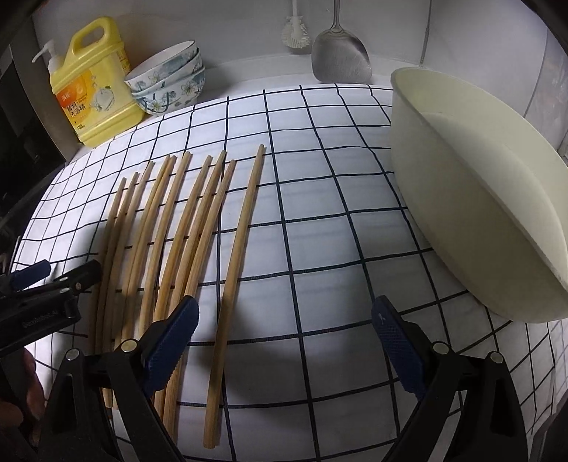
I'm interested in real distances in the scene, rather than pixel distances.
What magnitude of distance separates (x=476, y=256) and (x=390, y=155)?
0.136 meters

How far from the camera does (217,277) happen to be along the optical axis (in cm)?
14.1

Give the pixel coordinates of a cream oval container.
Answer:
[479,197]

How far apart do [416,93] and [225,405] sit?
0.321m

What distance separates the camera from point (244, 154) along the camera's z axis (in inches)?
8.10

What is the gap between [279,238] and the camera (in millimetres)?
153

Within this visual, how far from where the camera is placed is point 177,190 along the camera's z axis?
18.6cm

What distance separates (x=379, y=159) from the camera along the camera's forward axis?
19.2cm

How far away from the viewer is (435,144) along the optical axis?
0.300 feet

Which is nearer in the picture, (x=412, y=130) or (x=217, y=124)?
(x=412, y=130)

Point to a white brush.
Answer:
(296,31)

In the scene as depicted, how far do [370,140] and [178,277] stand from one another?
217 millimetres

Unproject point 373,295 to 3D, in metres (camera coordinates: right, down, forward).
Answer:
(0.055, 0.039, 0.127)

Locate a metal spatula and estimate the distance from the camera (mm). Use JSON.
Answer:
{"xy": [340, 57], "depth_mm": 251}

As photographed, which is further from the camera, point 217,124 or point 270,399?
point 217,124

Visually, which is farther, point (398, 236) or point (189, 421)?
point (398, 236)

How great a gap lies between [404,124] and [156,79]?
28.4 centimetres

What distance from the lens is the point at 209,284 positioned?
13.8 centimetres

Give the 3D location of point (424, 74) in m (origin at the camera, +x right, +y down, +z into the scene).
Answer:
(0.154, -0.176, 0.170)

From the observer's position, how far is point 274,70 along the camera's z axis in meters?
0.328
